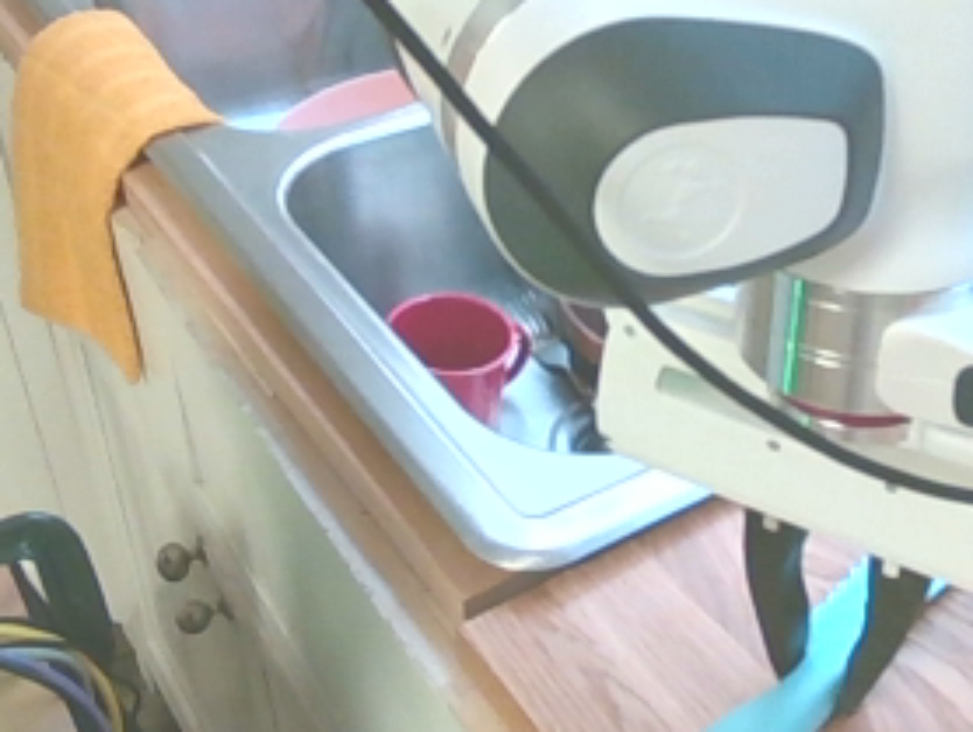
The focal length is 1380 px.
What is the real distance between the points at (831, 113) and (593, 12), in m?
0.07
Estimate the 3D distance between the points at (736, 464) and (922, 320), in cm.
11.6
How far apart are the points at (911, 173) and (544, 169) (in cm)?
11.1
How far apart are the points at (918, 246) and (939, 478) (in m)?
0.10
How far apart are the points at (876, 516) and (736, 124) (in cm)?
19.1
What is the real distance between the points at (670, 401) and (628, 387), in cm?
1.8
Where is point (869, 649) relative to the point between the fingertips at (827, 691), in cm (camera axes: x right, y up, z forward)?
0.8, 2.7, -4.0
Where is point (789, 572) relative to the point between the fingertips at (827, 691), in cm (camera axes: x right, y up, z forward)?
-2.2, 5.5, -3.5
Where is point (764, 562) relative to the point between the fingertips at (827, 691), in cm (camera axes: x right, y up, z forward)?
-3.0, 5.8, -3.0
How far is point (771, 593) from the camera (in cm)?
54.3
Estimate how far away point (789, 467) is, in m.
0.50
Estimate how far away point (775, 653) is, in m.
0.56
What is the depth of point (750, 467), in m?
0.51
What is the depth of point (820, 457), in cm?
48.6
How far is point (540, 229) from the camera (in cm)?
36.2
